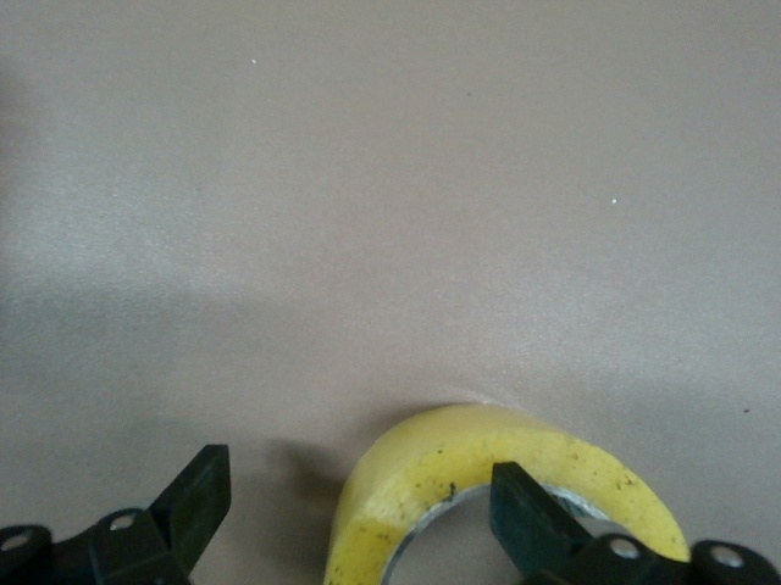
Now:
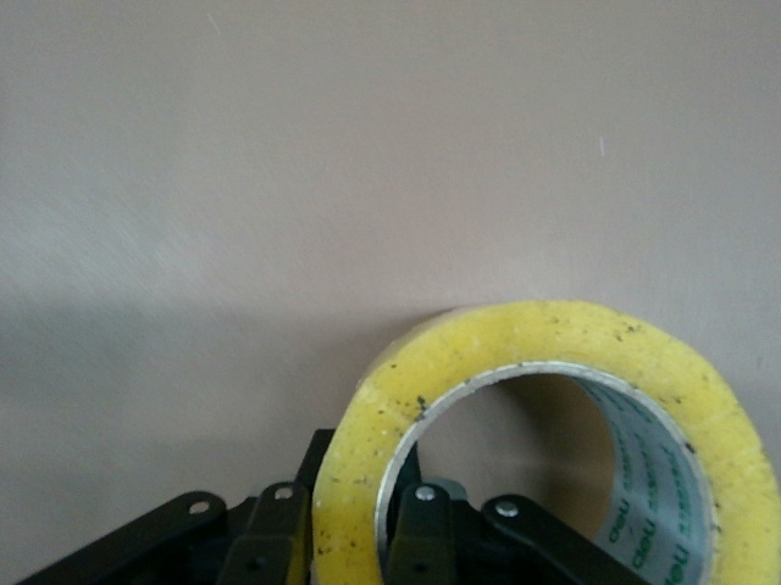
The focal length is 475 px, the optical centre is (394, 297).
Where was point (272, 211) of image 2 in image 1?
[300, 241]
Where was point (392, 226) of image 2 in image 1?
[414, 261]
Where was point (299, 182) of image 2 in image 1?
[327, 214]
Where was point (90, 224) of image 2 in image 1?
[123, 244]
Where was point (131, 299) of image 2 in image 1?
[160, 319]
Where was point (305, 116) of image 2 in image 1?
[336, 151]
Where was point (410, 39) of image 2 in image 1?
[440, 83]
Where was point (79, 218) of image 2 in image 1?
[113, 238]
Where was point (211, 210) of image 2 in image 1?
[242, 237]
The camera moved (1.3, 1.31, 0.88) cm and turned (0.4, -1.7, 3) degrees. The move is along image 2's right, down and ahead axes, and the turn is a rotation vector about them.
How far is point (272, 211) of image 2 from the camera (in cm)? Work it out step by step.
Match in image 1: (300, 241)
Lens distortion: small
With the camera's turn undone = (300, 241) rotated by (-0.4, 1.7, -3) degrees = (312, 249)
Shift in x = 312 - 272 = 40 px
Pixels from centre = 312 - 394 = -82 px
Depth = (focal length × move right - pixels from centre × move ahead) / shift = (475 × 1.3 - (-82) × 0.88) / 40 = (617.5 - (-72.16)) / 40 = 689.66 / 40 = 17.2 cm
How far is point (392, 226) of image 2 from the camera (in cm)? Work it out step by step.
Match in image 1: (414, 261)
Lens distortion: small
With the camera's turn undone = (414, 261) rotated by (-0.4, 1.7, -3) degrees = (426, 263)
Shift in y = 263 - 226 = 37 px
Pixels from centre = 263 - 297 = -34 px
Depth = (focal length × move down - pixels from centre × move ahead) / shift = (475 × 1.31 - (-34) × 0.88) / 37 = (622.25 - (-29.92)) / 37 = 652.17 / 37 = 17.6 cm
